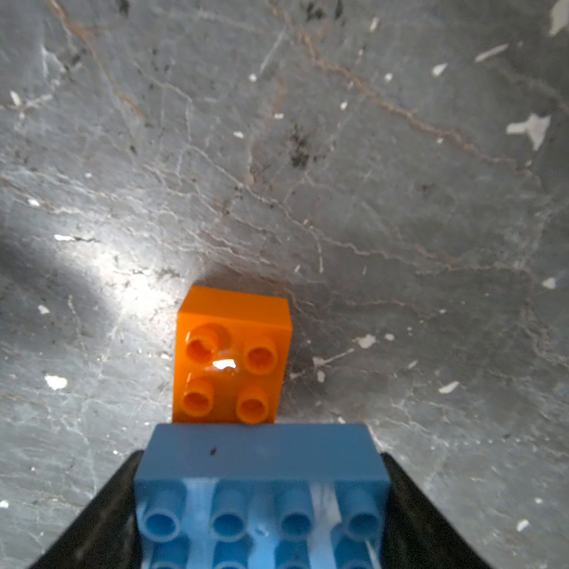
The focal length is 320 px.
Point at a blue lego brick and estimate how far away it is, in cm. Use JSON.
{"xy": [257, 496], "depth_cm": 7.7}
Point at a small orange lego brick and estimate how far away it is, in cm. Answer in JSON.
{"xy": [235, 328], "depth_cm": 8.8}
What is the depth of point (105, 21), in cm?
7.8
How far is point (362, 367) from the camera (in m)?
0.11
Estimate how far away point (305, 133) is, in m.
0.09
